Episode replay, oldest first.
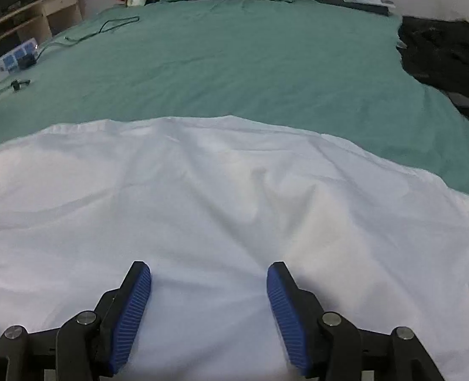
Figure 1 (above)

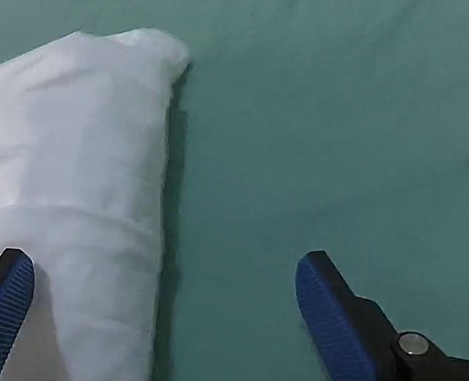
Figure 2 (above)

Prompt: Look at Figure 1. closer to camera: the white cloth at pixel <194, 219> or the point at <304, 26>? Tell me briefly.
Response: The white cloth at pixel <194, 219>, by the look of it.

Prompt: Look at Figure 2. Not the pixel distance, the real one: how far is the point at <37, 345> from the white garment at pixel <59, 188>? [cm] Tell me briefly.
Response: About 5.4 centimetres apart.

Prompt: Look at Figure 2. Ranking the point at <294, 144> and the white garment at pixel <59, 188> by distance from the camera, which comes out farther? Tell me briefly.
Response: The point at <294, 144>, it's more distant.

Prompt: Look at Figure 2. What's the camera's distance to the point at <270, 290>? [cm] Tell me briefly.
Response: Its depth is about 14.6 centimetres.

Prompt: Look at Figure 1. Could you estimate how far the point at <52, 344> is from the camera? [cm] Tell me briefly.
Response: Depth: 5.7 centimetres.

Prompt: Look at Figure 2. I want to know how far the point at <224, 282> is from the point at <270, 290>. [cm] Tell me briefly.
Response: 1.8 centimetres or so.

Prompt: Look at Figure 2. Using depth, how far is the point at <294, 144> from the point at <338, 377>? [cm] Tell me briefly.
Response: Estimated: 10.6 centimetres.

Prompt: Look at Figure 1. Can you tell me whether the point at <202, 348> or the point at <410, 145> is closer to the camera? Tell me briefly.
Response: The point at <202, 348> is closer.

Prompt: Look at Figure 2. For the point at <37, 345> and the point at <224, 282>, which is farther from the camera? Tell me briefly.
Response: The point at <224, 282> is more distant.

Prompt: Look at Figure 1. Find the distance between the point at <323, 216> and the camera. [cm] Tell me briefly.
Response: 12.9 centimetres, roughly.

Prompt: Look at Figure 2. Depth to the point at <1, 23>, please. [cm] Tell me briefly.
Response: 35.2 centimetres.

